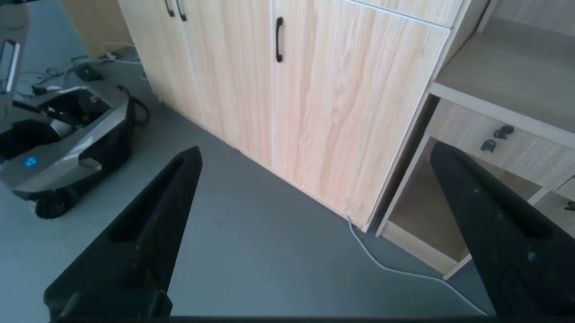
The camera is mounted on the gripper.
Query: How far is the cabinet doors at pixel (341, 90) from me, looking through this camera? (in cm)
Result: 72.7 centimeters.
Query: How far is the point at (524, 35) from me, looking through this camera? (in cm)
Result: 71.5 centimeters.
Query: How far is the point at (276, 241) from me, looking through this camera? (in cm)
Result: 101.2 centimeters.
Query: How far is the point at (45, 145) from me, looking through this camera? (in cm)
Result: 98.7 centimeters.
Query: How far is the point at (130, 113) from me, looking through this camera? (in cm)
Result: 113.2 centimeters.
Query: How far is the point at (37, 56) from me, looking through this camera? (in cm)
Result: 151.9 centimeters.
